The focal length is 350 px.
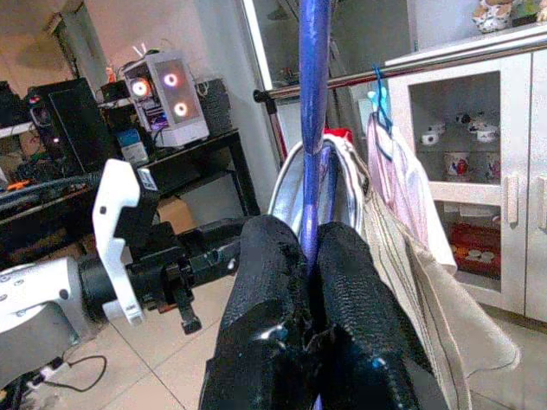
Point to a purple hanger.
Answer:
(312, 102)

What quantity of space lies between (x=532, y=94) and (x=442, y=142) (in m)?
0.283

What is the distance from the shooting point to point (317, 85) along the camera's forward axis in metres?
0.077

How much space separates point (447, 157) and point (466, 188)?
0.456 feet

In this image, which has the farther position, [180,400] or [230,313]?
[180,400]

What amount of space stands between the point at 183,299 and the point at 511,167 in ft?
3.157

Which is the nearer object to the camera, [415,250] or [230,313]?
[230,313]

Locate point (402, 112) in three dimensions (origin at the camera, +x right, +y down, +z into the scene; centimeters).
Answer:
(37.8, -27.3, 101.4)

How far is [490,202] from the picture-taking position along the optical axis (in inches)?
38.34

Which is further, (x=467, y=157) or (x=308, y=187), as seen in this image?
(x=467, y=157)

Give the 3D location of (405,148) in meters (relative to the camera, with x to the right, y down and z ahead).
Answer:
(0.216, -0.093, 0.565)

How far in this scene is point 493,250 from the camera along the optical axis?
3.609 ft

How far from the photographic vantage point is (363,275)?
0.229 ft

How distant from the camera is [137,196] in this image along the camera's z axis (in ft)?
0.676

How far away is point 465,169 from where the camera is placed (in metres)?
1.080

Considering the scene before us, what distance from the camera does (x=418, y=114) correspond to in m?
1.031

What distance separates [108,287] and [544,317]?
1.211 meters

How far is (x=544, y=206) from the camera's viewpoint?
2.901 feet
